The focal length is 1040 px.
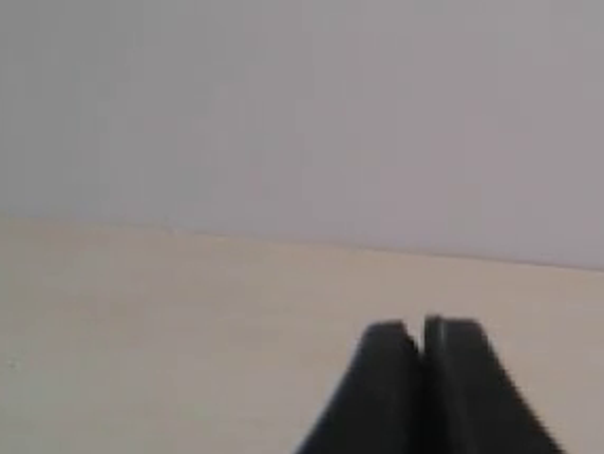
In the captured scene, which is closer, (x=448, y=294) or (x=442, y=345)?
(x=442, y=345)

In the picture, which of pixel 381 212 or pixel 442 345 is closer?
pixel 442 345

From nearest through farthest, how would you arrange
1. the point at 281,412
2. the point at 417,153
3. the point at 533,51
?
the point at 281,412, the point at 533,51, the point at 417,153

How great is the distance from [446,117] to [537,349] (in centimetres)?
15.6

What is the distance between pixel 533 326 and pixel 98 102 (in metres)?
0.313

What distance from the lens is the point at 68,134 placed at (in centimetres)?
70.6

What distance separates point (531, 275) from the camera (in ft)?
2.272

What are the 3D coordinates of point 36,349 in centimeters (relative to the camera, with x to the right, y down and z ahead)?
(-14.3, 6.5, 60.0)

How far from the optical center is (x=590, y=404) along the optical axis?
557 mm

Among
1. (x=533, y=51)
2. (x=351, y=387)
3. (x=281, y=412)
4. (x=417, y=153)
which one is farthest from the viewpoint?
(x=417, y=153)

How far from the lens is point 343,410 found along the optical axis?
0.096 meters

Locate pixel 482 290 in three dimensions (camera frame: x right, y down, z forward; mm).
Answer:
(117, 41, 673)

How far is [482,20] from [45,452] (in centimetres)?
33.9

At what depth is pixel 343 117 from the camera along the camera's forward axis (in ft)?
2.190

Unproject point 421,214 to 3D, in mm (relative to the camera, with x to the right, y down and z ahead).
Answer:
(80, -8, 697)

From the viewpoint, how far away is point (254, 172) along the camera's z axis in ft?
2.293

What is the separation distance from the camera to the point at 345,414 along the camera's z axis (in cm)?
9.6

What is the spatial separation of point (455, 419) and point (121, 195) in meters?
0.647

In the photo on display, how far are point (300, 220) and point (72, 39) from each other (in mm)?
190

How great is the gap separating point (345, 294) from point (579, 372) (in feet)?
0.510

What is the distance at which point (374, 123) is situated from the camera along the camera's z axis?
2.186ft

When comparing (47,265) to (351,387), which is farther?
(47,265)

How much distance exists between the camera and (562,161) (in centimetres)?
66.0
